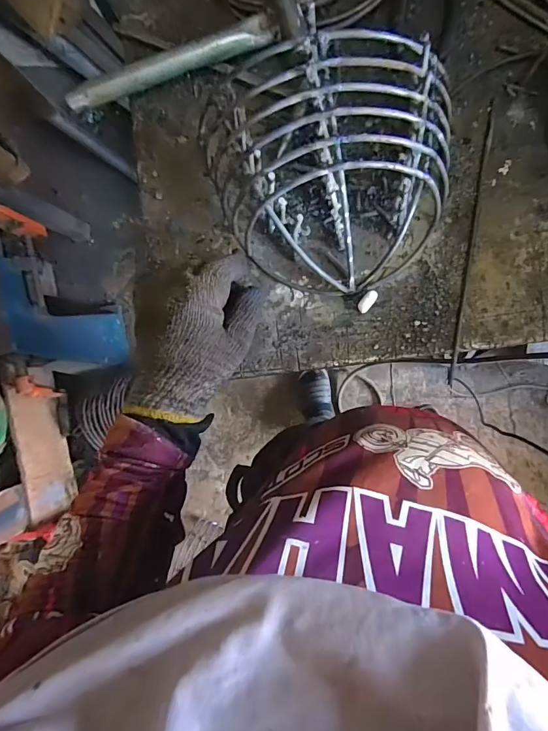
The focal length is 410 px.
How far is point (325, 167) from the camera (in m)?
0.308
